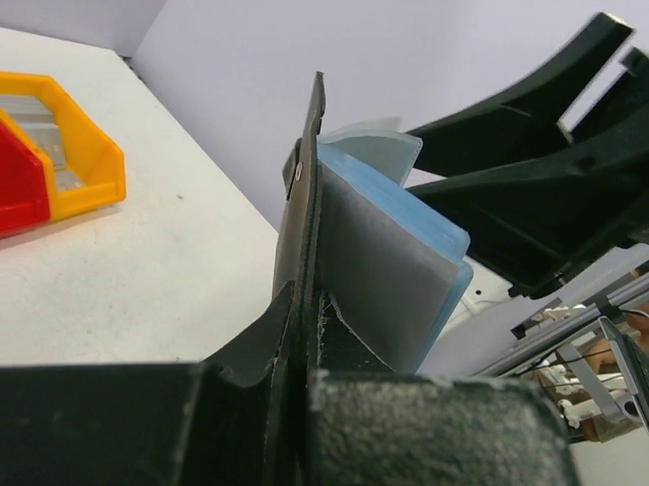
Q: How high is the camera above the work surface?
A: It's 0.405m up.
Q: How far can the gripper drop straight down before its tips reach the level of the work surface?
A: I'd estimate 0.329m.
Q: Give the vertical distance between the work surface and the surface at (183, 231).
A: It's 0.000m up.
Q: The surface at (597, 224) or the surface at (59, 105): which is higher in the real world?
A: It's the surface at (597, 224).
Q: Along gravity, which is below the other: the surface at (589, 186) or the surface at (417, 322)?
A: It's the surface at (417, 322).
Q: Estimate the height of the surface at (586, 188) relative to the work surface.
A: It's 0.425m up.
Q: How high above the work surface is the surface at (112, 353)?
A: It's 0.000m up.
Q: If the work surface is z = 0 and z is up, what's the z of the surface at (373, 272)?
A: It's 0.362m up.
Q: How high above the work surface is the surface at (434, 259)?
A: Its height is 0.380m.
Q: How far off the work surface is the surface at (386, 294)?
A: It's 0.360m up.
